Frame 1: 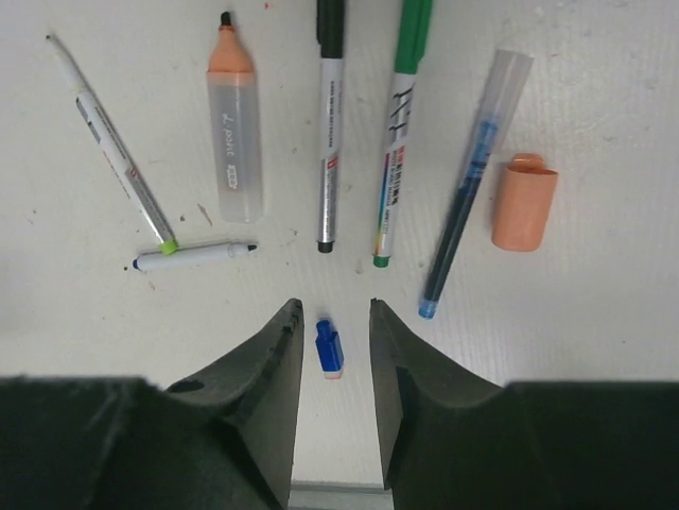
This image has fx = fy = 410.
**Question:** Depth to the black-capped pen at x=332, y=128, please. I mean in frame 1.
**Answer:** Around 20.1cm

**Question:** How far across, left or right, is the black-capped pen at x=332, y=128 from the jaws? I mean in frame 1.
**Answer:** 0.3cm to the left

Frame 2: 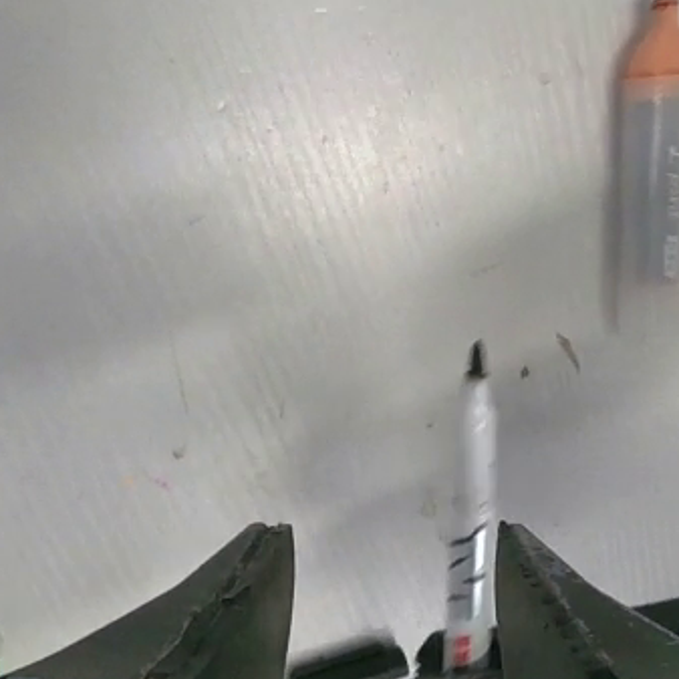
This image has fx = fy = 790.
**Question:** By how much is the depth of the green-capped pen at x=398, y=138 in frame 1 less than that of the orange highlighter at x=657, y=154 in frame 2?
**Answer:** 3.1cm

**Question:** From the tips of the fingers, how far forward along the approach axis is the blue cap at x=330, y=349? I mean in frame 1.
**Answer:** Around 3.9cm

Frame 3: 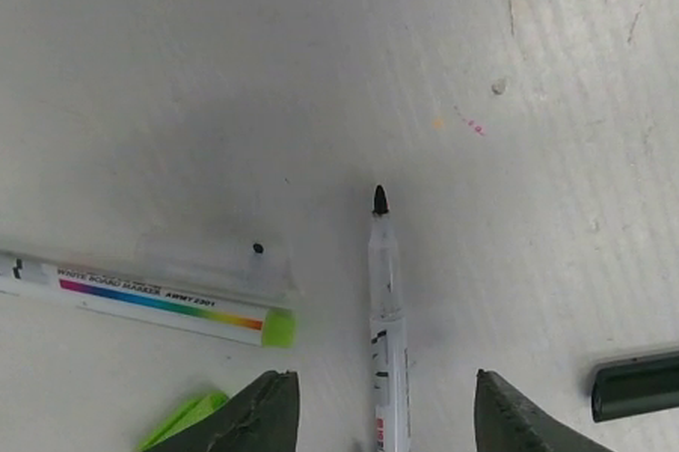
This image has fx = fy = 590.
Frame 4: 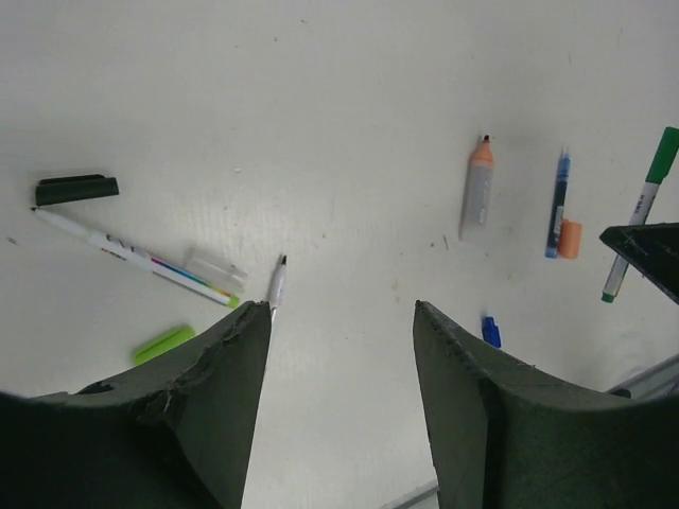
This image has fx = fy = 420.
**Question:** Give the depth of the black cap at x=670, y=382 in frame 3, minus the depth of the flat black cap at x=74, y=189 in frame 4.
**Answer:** -6.9cm

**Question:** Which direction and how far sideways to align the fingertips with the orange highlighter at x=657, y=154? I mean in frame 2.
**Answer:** 7.6cm to the right

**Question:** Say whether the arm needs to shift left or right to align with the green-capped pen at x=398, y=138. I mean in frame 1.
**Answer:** Right

